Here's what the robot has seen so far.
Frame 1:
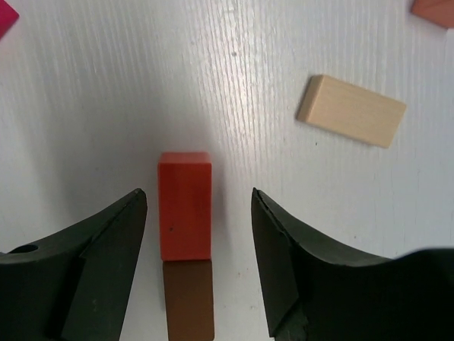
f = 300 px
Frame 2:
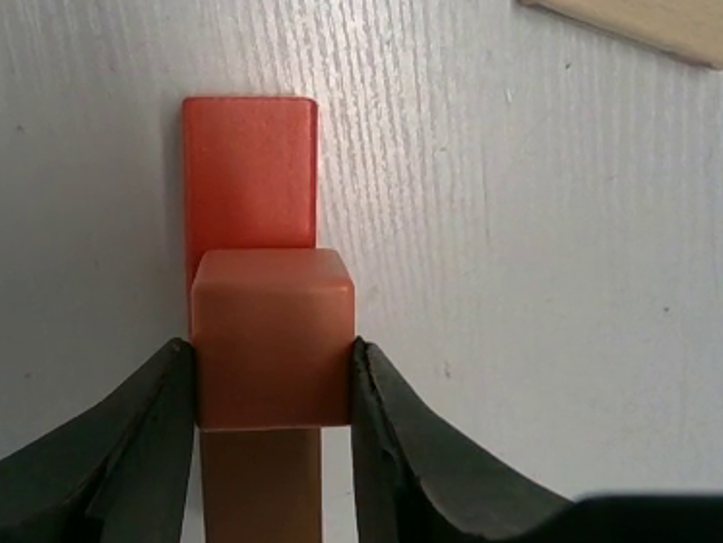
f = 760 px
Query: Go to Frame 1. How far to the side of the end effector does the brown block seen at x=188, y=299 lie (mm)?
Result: I'd say 7 mm left.
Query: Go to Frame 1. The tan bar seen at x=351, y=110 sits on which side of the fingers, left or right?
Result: Right, that's it.
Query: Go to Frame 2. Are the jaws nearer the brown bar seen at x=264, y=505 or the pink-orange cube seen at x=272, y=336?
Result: The pink-orange cube sits closer.
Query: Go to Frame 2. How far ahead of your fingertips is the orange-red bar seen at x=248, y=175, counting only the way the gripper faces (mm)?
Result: The orange-red bar seen at x=248, y=175: 42 mm.
